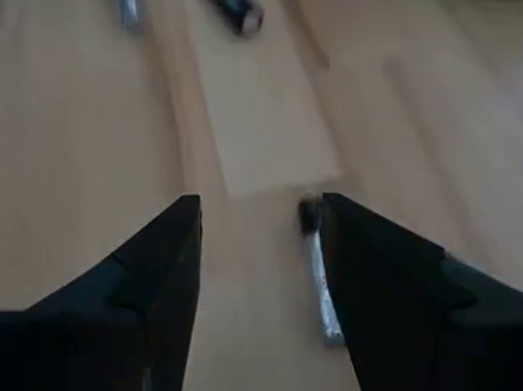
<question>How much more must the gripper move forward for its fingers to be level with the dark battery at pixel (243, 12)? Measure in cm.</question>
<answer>11.5 cm</answer>
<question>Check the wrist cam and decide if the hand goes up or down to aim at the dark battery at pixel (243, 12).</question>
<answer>up</answer>
